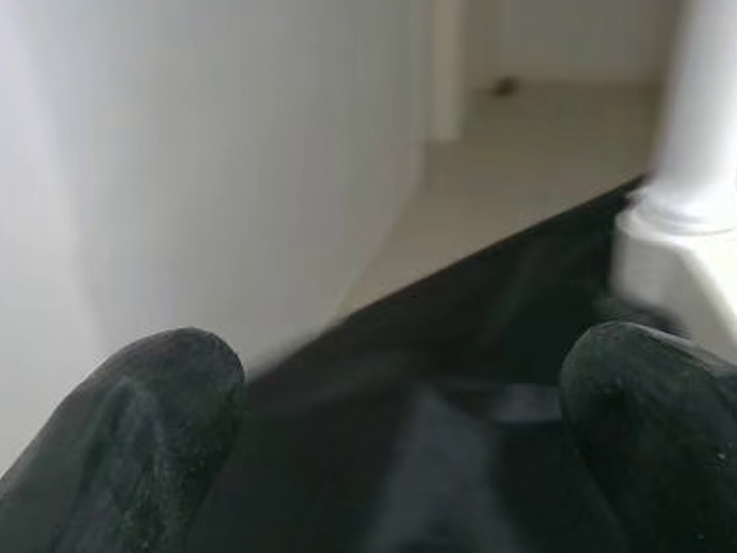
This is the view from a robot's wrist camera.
(1) Who's farther from the camera here, the surface at [732, 518] or the surface at [287, 140]?
Solution: surface at [287, 140]
(2) Camera-to-surface at [135, 530] range? [centimeters] A rough figure will do. Digits only.
Solution: 6
(3) depth from camera for the surface at [29, 500]
[centimeters] A rough figure will do. Digits only.
Solution: 6
(4) What's the z-distance of the surface at [156, 413] from the camera? [centimeters] A rough figure will do. Digits only.
Solution: 7
(5) the depth at the surface at [709, 419]? [centimeters] A rough figure will do. Digits only.
Solution: 7
(6) Give an estimate of the distance between the surface at [287, 140] and the surface at [156, 413]. [centimeters] A rough figure will do. Digits only.
Solution: 87
